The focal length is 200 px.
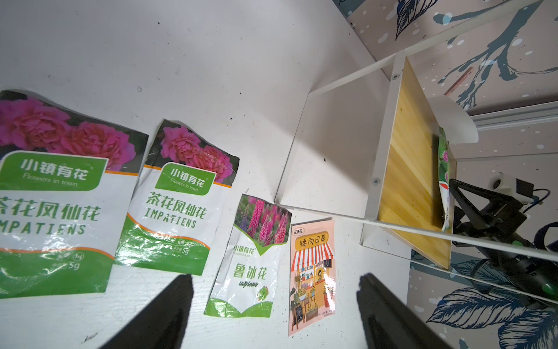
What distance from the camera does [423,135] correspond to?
10.48 inches

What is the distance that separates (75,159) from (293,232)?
29.0 centimetres

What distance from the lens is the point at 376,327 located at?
8.1cm

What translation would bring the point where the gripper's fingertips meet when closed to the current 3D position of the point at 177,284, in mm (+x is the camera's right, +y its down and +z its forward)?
(-42, -5, -12)

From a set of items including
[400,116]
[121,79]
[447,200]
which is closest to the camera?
[121,79]

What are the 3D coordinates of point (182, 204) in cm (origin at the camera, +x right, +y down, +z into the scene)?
(-10.8, 3.7, 22.7)

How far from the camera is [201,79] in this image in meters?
0.249

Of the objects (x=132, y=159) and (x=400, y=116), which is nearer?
(x=132, y=159)

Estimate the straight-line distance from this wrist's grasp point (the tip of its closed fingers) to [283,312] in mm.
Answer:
282

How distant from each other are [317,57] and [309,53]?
0.023 m

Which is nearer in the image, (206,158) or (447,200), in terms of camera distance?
(206,158)

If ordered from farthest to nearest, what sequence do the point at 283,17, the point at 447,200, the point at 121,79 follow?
the point at 283,17 > the point at 447,200 > the point at 121,79

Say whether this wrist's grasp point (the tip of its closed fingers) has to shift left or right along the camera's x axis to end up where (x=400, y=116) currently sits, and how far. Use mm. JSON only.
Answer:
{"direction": "right", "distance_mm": 142}

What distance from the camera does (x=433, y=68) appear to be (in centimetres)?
58.8

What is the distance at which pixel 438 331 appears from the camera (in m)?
0.613

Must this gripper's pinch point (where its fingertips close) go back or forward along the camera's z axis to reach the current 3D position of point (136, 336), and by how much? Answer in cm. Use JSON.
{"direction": "back", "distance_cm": 3.6}

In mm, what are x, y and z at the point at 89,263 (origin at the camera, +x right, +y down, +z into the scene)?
(-172, 80, 181)

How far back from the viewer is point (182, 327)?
0.279ft

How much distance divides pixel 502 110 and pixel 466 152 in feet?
0.483

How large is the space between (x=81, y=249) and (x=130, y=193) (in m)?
0.058

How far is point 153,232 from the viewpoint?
211 mm

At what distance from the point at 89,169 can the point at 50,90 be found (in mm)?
70

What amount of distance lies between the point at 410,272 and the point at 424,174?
0.626 meters

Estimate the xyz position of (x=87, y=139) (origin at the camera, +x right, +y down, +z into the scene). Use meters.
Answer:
(-0.173, -0.027, 0.179)

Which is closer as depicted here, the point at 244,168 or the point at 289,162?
the point at 244,168

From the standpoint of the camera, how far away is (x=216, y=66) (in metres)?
0.262

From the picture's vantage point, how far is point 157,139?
214 mm
